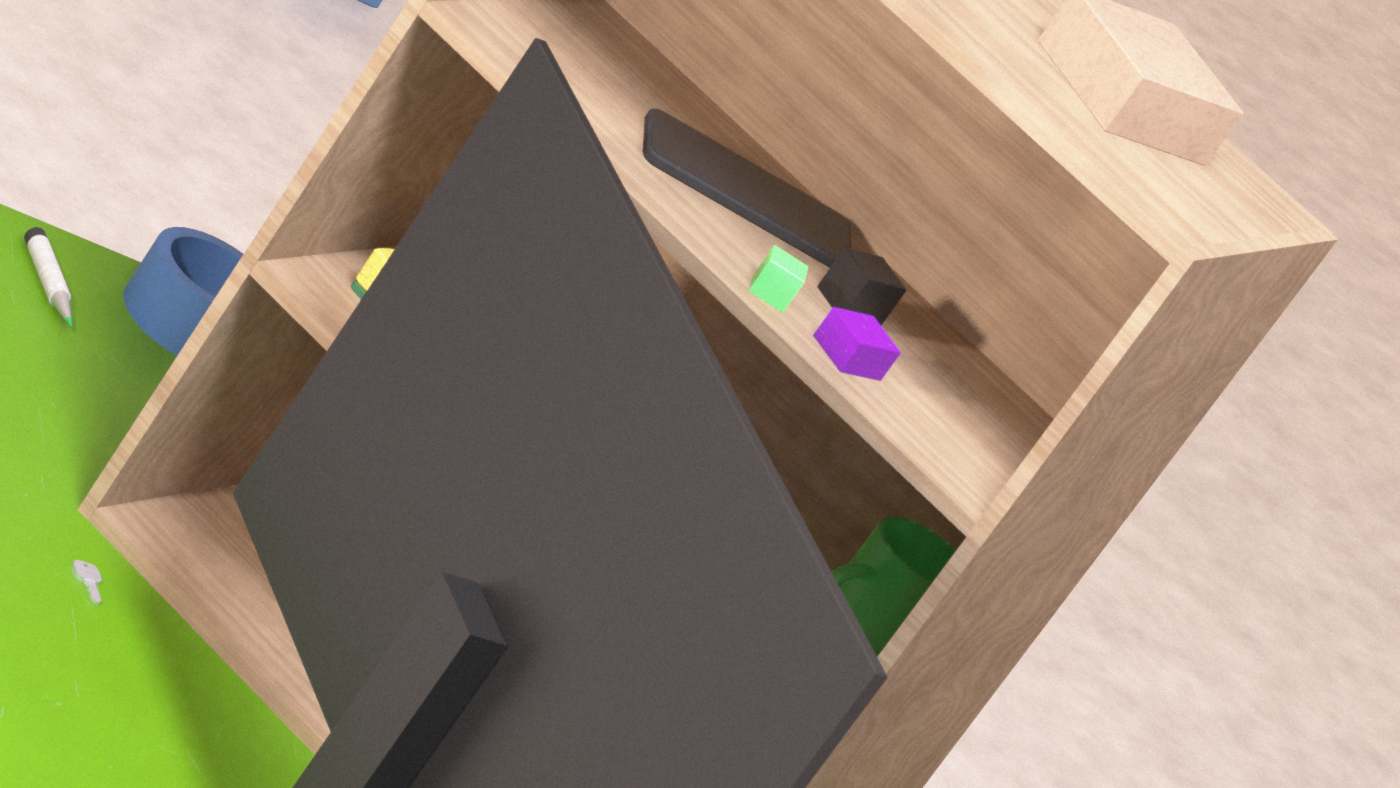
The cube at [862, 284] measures 0.05 meters across.
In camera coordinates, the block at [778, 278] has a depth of 3.03 meters.
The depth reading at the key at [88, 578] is 3.21 meters.
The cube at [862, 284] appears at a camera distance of 3.07 meters.
